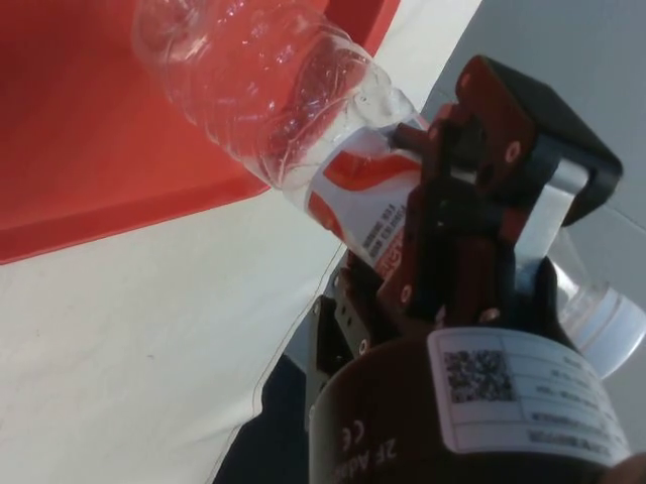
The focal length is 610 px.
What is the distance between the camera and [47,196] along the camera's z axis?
0.301 meters

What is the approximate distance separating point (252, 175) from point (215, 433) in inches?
19.66

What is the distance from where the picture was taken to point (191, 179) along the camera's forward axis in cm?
38.4

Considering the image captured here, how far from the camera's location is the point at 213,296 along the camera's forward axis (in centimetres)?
53.5

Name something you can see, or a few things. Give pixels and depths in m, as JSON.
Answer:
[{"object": "bottle", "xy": [262, 90], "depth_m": 0.232}, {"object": "red tray", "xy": [61, 130], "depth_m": 0.281}]

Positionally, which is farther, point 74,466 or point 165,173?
point 74,466

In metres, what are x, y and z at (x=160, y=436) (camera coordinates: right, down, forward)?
(-0.177, 0.198, 0.669)

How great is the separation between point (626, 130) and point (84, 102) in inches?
31.86

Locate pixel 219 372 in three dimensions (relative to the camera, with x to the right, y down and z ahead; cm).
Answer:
(-11.5, 13.1, 67.6)

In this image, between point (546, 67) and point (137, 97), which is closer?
point (137, 97)

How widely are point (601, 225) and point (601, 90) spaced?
207mm

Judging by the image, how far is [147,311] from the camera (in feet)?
1.515

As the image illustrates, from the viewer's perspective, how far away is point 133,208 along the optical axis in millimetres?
350

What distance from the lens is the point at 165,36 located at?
252 mm

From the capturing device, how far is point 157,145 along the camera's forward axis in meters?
0.338

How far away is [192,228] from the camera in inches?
16.98

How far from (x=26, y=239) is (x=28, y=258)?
0.109 ft

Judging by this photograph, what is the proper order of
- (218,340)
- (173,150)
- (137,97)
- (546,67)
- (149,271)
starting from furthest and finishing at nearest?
(546,67)
(218,340)
(149,271)
(173,150)
(137,97)
